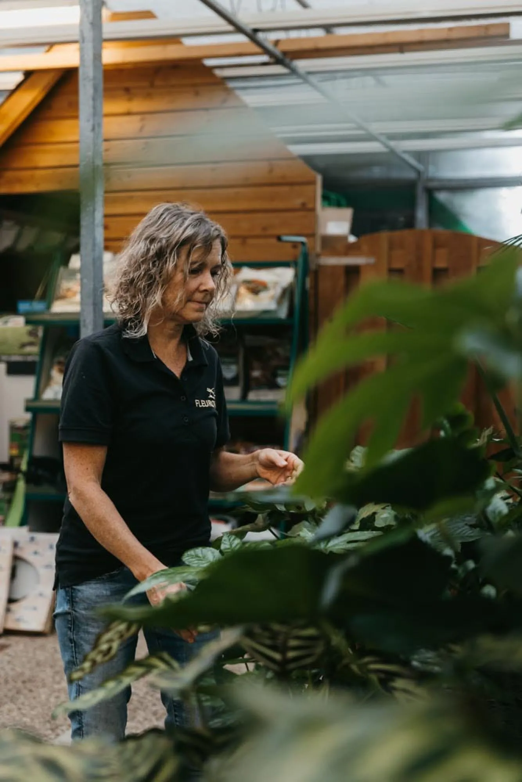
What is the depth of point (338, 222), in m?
5.512
